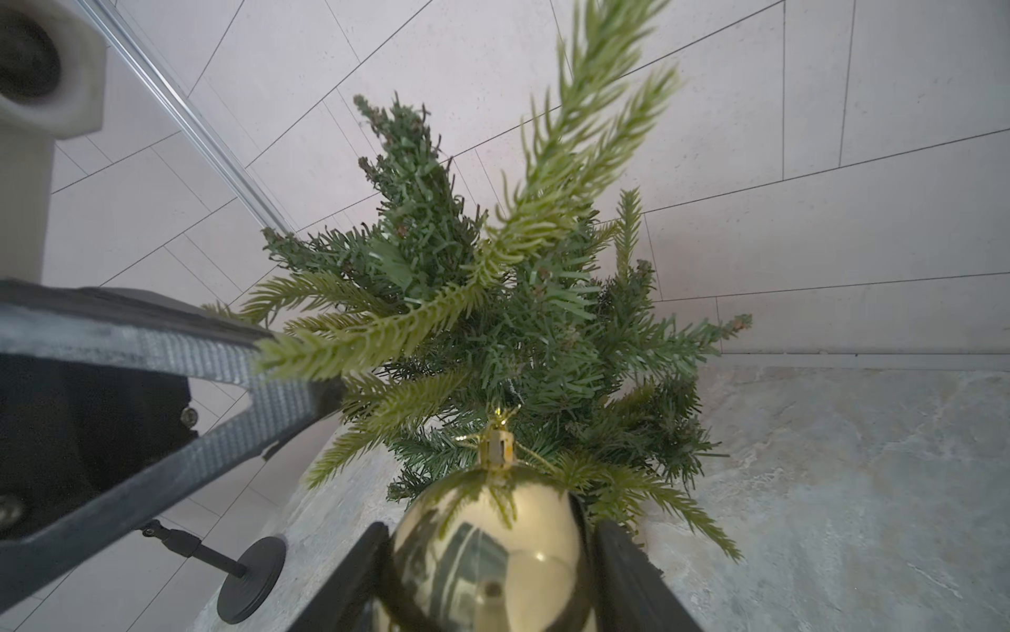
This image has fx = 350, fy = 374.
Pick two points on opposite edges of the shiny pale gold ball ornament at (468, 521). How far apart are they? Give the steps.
Physical span ≈ 4.1 cm
Edge pixels: (401, 521), (581, 521)
Span in pixels = 581 − 401 = 180 px
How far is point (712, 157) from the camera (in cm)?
33.9
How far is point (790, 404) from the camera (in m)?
0.382
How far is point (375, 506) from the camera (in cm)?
56.3
